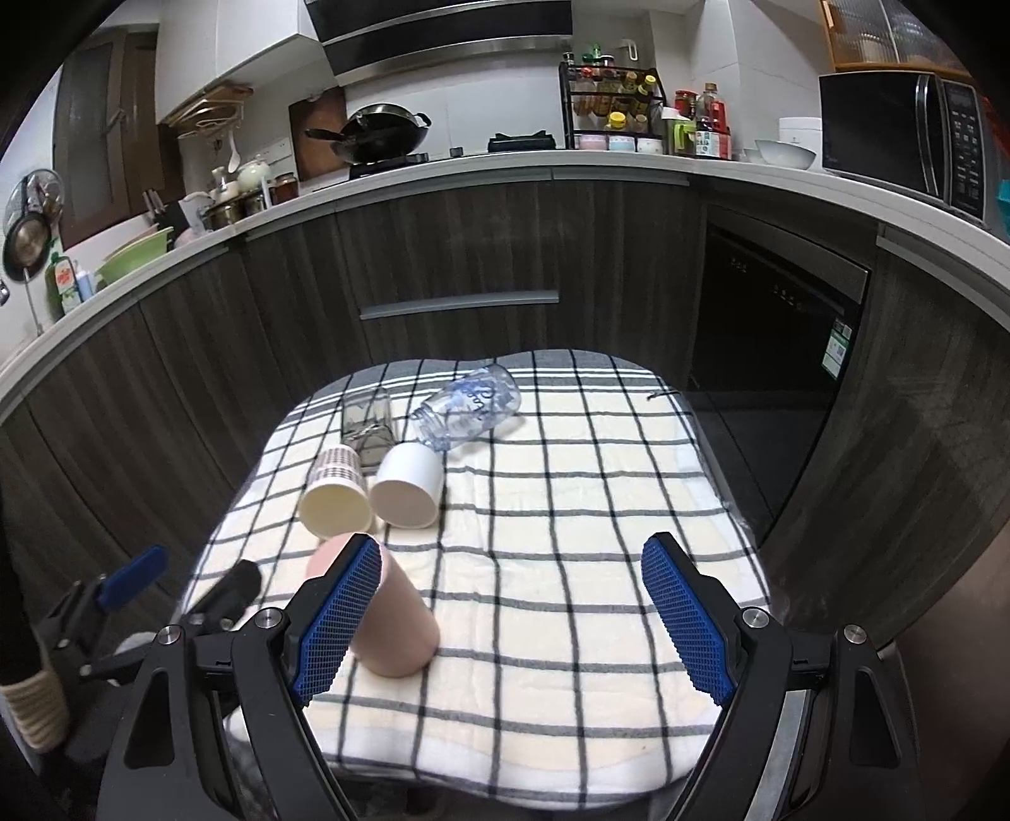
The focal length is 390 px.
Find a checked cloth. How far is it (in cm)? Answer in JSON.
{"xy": [555, 694], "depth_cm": 23.5}
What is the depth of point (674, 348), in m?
1.089
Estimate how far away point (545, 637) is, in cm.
27.4
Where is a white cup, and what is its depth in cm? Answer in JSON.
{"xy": [404, 494], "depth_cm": 34.3}
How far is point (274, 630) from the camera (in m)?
0.067
